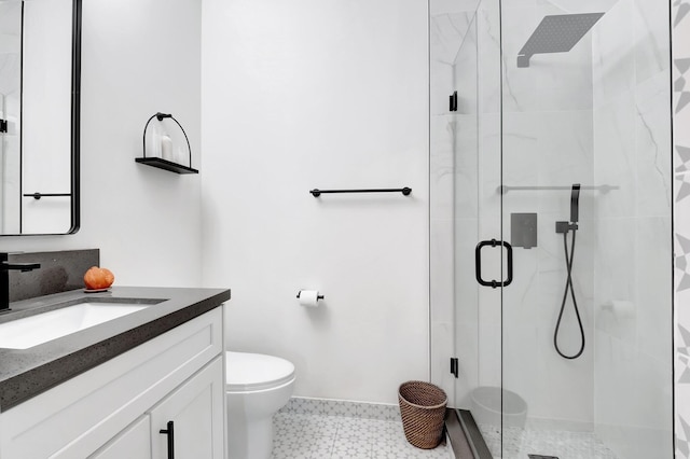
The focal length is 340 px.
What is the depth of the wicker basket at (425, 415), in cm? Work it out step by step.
Endpoints: (423, 381), (423, 449)
Actual span ≈ 32.6 cm
Apparent span = 449 - 381 = 68 px
Depth = focal length * actual span / apparent span = 340 * 32.6 / 68 = 163.0 cm
